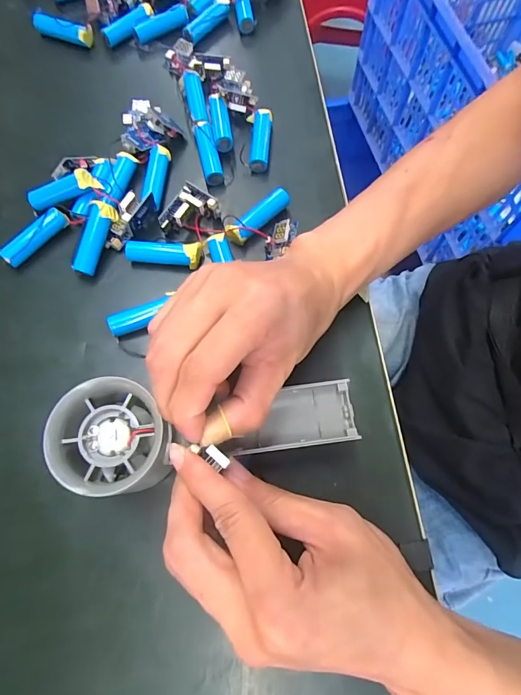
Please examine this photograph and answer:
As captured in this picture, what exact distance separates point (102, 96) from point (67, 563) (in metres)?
0.362

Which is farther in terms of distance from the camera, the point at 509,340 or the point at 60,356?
the point at 509,340

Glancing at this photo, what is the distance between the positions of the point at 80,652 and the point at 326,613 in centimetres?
15.0

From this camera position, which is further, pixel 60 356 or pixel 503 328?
pixel 503 328

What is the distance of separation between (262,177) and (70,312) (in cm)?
17.7

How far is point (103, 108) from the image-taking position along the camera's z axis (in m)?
0.346

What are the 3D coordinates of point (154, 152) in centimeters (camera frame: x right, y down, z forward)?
(-8.1, -14.8, 30.5)

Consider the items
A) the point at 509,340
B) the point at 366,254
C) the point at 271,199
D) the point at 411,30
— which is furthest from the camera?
the point at 411,30

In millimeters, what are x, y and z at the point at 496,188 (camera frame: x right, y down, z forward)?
(173, -116, 293)

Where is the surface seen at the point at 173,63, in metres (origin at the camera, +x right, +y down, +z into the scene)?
(-0.074, -0.242, 0.342)

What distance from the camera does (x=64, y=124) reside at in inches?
13.38

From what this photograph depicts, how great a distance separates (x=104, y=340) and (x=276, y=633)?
204 mm

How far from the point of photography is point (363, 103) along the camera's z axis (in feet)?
2.620

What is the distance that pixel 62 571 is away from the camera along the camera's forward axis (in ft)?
0.733

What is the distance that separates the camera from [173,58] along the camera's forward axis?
0.344m

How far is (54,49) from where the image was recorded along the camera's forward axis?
1.172 ft

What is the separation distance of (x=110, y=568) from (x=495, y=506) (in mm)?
304

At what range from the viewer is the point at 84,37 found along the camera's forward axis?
0.342 meters

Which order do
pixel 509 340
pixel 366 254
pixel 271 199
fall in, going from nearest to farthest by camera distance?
1. pixel 366 254
2. pixel 271 199
3. pixel 509 340

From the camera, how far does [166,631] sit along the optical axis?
0.712 ft

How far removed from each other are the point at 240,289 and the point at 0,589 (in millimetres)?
209

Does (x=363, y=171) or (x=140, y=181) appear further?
(x=363, y=171)

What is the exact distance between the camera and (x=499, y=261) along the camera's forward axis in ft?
1.226
